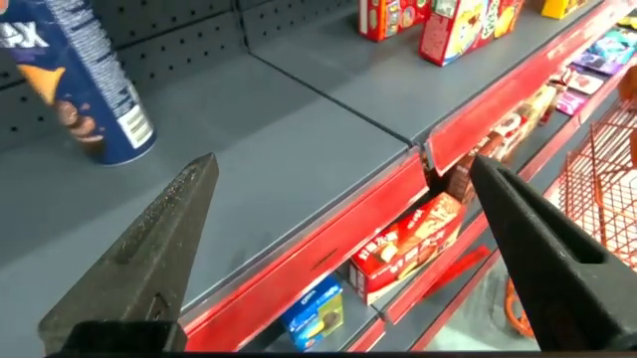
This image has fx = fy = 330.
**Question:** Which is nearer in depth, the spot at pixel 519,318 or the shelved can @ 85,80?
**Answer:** The shelved can @ 85,80.

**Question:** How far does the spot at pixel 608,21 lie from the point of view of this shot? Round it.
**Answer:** 50 centimetres.

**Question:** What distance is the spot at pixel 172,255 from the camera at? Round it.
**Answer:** 9 centimetres.

